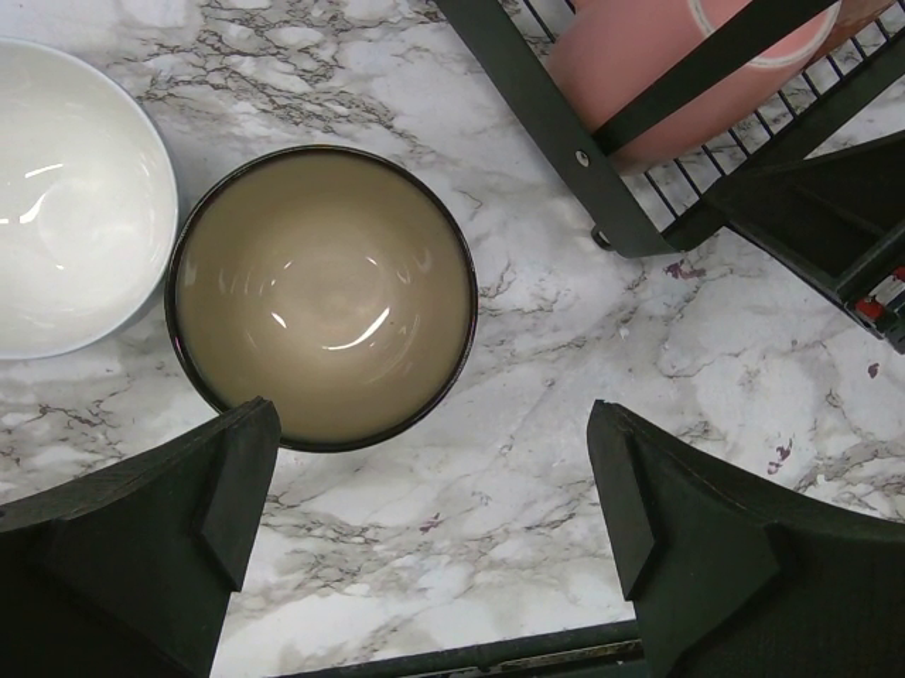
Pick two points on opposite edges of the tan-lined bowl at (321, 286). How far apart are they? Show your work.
Physical span ≈ 12.1 cm
Opposite edges: (189, 223), (459, 370)
Apparent span = sqrt((459 - 189)^2 + (370 - 223)^2) = 307 px
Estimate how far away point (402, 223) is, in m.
0.246
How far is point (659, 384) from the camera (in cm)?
32.3
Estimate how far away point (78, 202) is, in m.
0.252
